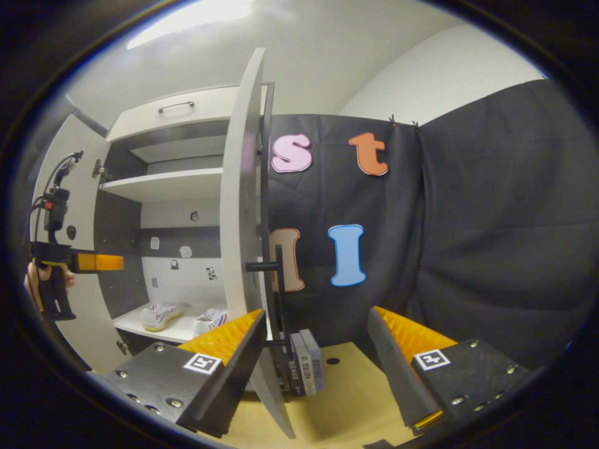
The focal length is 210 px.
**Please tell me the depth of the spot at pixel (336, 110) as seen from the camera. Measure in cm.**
209.4

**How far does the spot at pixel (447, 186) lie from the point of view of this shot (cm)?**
72.5

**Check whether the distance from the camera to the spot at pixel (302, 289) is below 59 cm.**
no

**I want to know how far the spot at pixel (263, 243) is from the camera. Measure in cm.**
38.8

